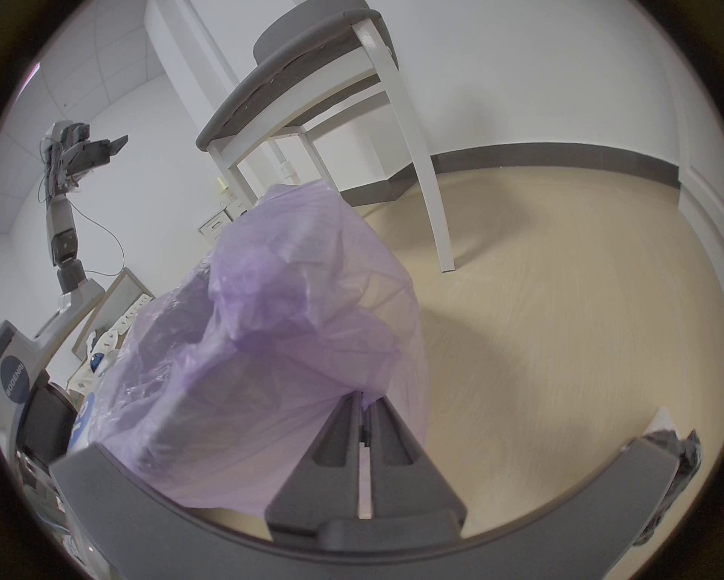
> I need the depth offset of the spot at (454, 119) relative to the spot at (526, 339), please. (Unit: centimetres) Reply in plain English.
It's 38.5 cm deeper.
